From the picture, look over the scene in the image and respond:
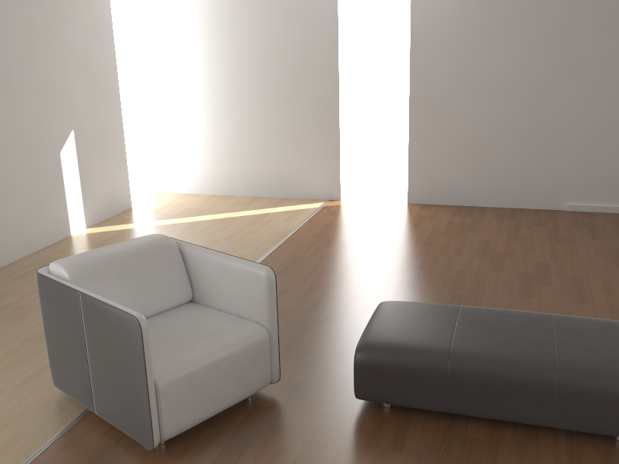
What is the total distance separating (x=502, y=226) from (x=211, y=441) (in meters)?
3.89

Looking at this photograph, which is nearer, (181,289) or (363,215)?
(181,289)

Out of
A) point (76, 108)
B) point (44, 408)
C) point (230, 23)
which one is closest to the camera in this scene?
point (44, 408)

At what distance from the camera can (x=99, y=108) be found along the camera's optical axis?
6.45 metres

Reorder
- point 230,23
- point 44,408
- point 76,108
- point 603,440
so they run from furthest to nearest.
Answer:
point 230,23 → point 76,108 → point 44,408 → point 603,440

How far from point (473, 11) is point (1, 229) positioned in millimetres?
4523

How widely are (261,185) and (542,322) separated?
4.53m

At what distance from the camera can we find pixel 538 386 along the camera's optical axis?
9.29ft

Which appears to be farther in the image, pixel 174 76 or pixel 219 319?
pixel 174 76

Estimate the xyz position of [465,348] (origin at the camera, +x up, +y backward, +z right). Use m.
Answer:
(-0.51, -2.99, 0.69)

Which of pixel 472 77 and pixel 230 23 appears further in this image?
pixel 230 23

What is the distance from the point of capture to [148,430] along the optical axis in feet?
9.02

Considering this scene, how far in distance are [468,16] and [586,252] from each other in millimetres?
2459

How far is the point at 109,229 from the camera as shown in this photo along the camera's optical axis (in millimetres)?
6292

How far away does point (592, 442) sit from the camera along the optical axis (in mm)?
2882

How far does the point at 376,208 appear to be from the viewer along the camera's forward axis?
22.2 feet

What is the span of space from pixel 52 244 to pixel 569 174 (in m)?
4.76

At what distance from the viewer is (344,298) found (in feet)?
14.7

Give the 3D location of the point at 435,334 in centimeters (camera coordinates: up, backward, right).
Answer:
(-47, -313, 58)

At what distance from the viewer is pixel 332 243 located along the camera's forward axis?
569cm

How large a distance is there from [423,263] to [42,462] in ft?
10.3

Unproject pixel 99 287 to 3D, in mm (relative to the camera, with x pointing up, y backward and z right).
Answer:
(-264, -3142, -991)

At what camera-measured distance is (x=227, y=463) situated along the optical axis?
9.11ft
